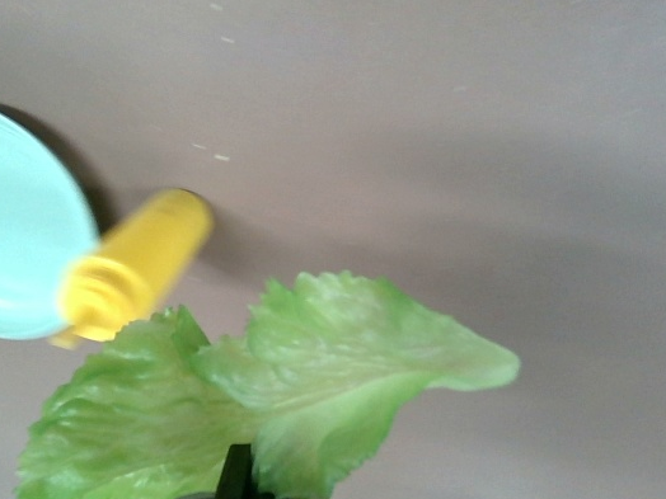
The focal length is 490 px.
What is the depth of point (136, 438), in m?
0.159
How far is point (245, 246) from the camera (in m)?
0.390
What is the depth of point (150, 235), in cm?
29.3
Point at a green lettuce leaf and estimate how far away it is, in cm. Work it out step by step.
Position in the image: (334, 351)
Edge pixels: (29, 438), (505, 350)
Span in pixels = √((505 - 29)² + (438 - 350)²) = 484 px
Physical span ≈ 16.2 cm
Depth = focal length · physical span / span in pixels = 490 · 16.2 / 484 = 16.4 cm
